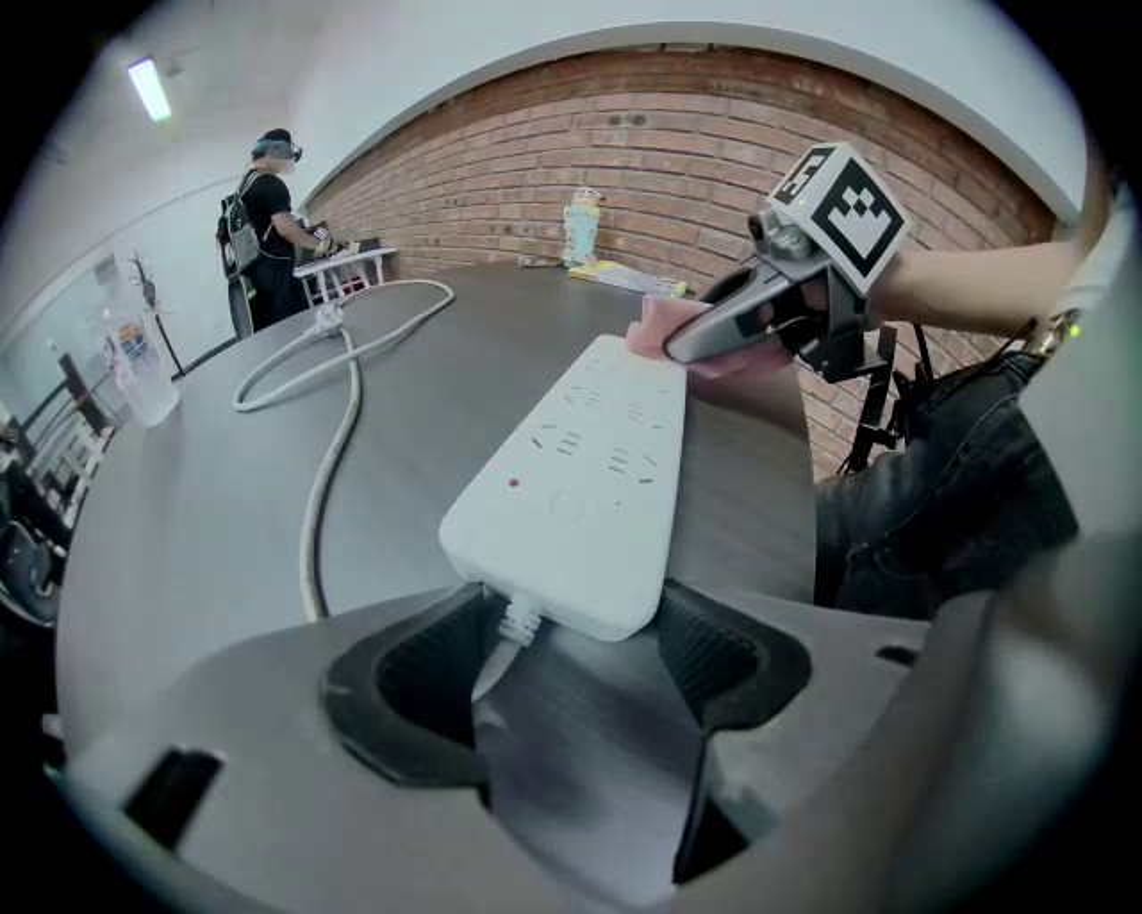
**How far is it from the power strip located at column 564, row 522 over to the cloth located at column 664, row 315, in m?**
0.175

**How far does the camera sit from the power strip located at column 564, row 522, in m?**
0.099

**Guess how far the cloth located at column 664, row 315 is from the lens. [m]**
0.187

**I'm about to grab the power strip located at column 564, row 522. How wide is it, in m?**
0.082

